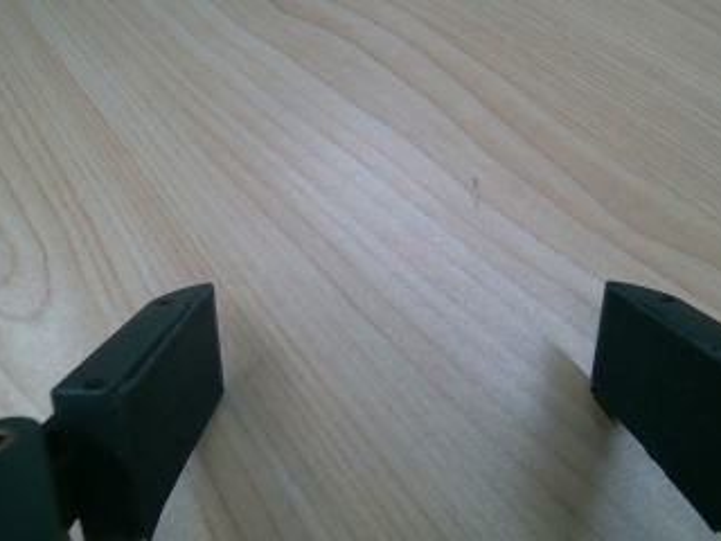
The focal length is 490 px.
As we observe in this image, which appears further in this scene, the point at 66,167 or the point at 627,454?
the point at 66,167

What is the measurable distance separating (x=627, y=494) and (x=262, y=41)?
0.16 m

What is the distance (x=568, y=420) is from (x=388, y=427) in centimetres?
3.7

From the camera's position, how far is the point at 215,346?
87 millimetres

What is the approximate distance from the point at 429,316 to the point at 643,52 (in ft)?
0.40

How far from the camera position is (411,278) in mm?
116

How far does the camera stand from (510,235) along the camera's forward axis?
0.401 feet

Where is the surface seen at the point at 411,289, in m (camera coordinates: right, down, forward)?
(0.012, 0.004, 0.114)

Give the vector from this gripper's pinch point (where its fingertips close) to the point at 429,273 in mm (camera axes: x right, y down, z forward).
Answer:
(7, -6, 4)

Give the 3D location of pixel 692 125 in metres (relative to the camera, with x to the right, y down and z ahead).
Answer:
(0.097, -0.043, 0.142)

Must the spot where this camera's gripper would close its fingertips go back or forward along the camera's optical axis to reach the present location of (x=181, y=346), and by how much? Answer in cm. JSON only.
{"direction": "back", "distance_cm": 4.0}

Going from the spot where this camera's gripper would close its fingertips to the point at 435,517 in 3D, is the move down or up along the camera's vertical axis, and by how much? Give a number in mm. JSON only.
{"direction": "down", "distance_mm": 40}

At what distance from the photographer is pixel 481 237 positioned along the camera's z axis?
0.12m

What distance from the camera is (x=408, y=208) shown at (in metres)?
0.13

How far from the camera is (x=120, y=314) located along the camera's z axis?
0.11 meters

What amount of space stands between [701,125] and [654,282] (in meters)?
0.06

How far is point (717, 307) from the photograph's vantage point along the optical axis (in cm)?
11.2

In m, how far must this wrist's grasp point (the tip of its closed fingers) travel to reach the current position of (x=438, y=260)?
0.01

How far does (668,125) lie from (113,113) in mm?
162

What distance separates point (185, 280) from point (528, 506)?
87 mm

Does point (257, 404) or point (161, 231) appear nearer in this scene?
point (257, 404)

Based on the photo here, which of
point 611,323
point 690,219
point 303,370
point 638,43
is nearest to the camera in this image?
point 611,323

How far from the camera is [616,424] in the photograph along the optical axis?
0.10m

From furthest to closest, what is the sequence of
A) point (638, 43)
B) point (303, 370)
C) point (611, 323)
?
point (638, 43) > point (303, 370) > point (611, 323)

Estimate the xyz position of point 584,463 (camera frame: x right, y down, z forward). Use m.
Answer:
(0.044, 0.038, 0.096)

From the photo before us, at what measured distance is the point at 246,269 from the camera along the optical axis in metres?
0.12

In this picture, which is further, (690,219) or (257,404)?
(690,219)
